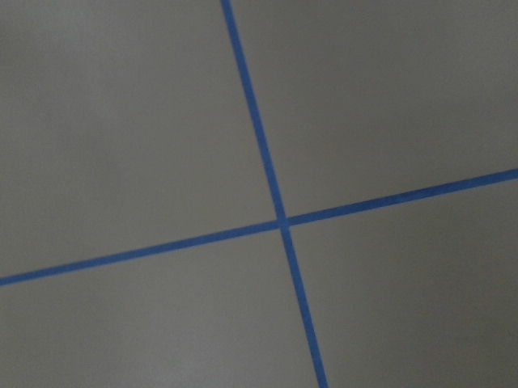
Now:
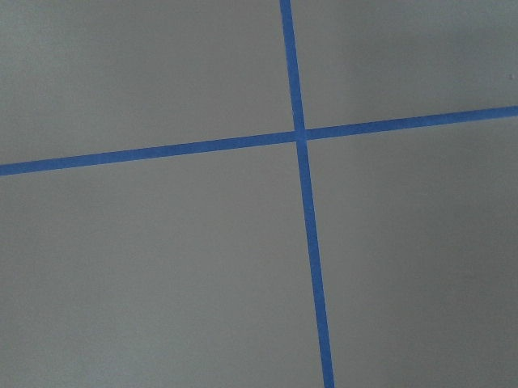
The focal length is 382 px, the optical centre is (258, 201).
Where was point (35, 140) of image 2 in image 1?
[70, 246]
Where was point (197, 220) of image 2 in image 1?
[203, 302]
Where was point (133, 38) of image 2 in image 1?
[132, 155]
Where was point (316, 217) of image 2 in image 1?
[305, 293]
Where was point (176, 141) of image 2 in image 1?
[178, 237]
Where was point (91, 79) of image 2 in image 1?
[105, 193]
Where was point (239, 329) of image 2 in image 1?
out of view
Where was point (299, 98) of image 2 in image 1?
[278, 190]
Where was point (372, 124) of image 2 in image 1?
[348, 206]
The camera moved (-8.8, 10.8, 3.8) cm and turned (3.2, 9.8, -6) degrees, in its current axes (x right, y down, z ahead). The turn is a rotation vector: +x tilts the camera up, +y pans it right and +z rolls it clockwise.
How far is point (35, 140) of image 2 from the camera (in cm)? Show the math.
In image 1: (70, 246)
Lens distortion: small
Without the rotation = (70, 246) rotated by (-3.2, -9.8, 6) degrees = (-27, 248)
Parallax in y = 248 - 140 = 108 px
Pixels from centre = 248 - 201 = 47 px
Depth = (focal length * move down - pixels from centre * move ahead) / parallax = (382 * 10.8 - 47 * 3.8) / 108 = (4125.6 - 178.6) / 108 = 3947 / 108 = 36.5 cm
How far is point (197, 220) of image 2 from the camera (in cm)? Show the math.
In image 1: (203, 302)
Lens distortion: small
Without the rotation = (203, 302) rotated by (-3.2, -9.8, 6) degrees = (120, 320)
Parallax in y = 320 - 220 = 100 px
Pixels from centre = 320 - 201 = 119 px
Depth = (focal length * move down - pixels from centre * move ahead) / parallax = (382 * 10.8 - 119 * 3.8) / 100 = (4125.6 - 452.2) / 100 = 3673.4 / 100 = 36.7 cm
